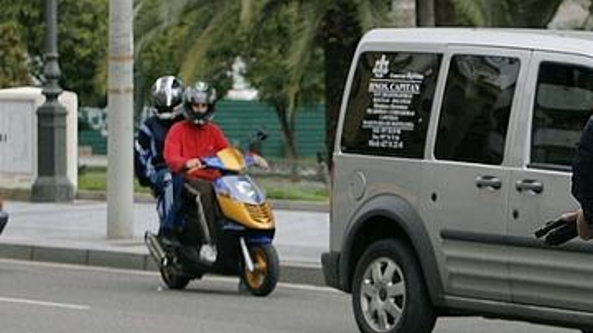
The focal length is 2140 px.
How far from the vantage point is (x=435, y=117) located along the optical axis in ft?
39.7

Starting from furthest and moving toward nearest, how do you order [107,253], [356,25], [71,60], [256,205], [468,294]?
[71,60] > [356,25] > [107,253] > [256,205] > [468,294]

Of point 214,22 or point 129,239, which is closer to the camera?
point 129,239

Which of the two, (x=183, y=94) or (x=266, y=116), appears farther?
(x=266, y=116)

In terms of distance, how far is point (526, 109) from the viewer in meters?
11.6

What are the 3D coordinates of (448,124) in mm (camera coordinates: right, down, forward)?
(857, -236, 12043)

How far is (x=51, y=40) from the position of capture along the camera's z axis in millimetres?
29212

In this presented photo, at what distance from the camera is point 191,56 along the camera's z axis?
30.2 metres

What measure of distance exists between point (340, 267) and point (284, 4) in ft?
57.2

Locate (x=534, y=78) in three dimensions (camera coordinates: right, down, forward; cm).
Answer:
(129, -48, 1155)

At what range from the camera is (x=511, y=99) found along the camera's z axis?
1168 centimetres

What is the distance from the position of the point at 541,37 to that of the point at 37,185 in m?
18.1

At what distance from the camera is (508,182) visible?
37.9 ft

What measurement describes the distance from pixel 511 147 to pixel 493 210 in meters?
0.36

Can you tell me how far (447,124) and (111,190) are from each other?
9.00 m

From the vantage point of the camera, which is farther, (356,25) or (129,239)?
(356,25)

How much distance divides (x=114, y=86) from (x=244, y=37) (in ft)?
41.2

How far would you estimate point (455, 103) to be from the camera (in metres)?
12.0

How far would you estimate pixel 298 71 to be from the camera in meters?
29.8

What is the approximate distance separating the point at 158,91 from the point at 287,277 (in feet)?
7.02

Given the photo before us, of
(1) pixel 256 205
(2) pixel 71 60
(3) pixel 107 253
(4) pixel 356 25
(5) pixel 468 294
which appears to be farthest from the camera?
(2) pixel 71 60

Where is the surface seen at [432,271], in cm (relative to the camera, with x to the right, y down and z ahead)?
(75, 58, 1188)

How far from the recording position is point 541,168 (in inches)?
450
